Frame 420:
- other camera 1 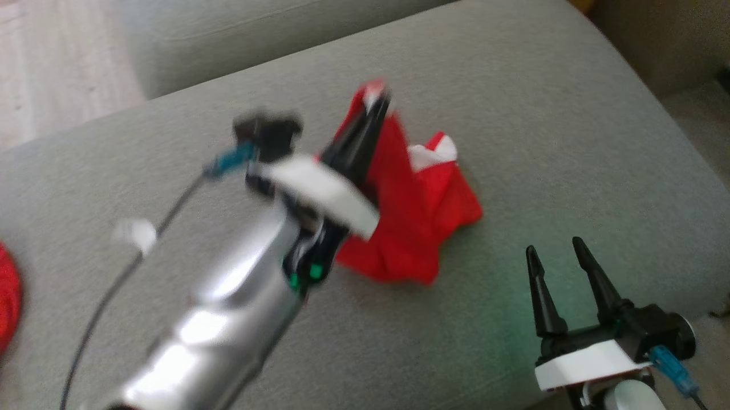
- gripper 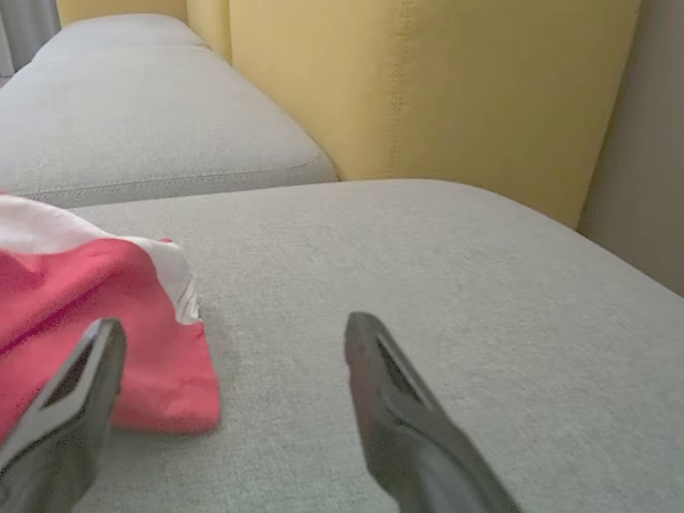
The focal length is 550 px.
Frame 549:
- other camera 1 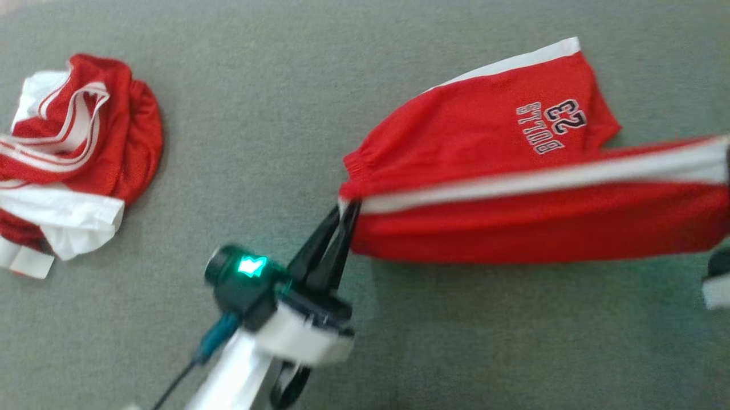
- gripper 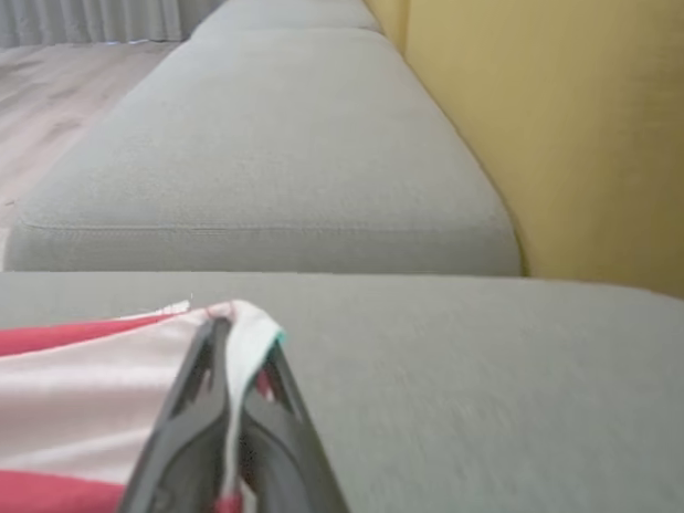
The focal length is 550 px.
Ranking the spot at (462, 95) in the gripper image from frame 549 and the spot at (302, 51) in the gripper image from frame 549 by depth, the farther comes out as the spot at (302, 51) in the gripper image from frame 549.
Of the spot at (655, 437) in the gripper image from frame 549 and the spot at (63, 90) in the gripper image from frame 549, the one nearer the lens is the spot at (655, 437) in the gripper image from frame 549.
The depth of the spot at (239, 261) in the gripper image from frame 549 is 55.3 cm.
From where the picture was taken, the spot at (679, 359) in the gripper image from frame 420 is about 31.6 cm away.
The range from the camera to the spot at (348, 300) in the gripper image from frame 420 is 32.7 cm.
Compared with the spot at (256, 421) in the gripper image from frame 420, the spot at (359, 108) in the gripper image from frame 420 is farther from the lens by 46.4 cm.
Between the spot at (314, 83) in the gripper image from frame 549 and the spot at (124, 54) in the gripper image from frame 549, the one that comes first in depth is the spot at (314, 83) in the gripper image from frame 549.
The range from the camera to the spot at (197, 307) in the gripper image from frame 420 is 28.6 cm.
